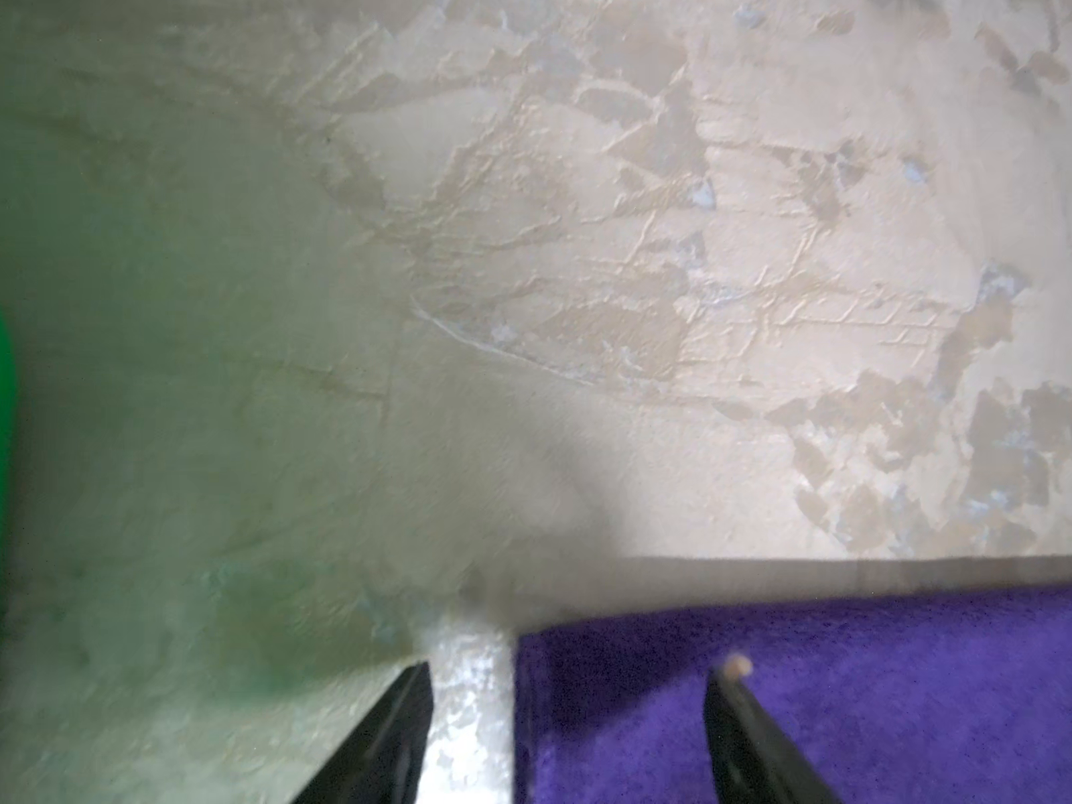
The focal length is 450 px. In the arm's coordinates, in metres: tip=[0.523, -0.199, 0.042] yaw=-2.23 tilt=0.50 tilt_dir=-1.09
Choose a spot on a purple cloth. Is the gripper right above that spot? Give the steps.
Purple cloth: pixel (1052, 696)
Where the gripper would land: (546, 599)
Gap right in the picture ≈ 0.161 m
Gap up in the picture ≈ -0.042 m
Picture right, in the arm's axes = (cos(yaw), sin(yaw)) = (cos(-2.23), sin(-2.23)) = (-0.612, -0.790)
Picture up, in the arm's axes = (-sin(yaw), cos(yaw)) = (0.790, -0.612)
Move = gap right × picture right + gap up × picture up = 0.161 × (-0.612, -0.790) + (-0.042) × (0.790, -0.612) = (-0.132, -0.101) m
Goal = tip + move = (0.523, -0.199) + (-0.132, -0.101) = (0.391, -0.300) m
Length of the move = √((-0.132)² + (-0.101)²) = 0.166 m
Lined up (within 0.02 m)? 0.166 ≥ 0.02, so no
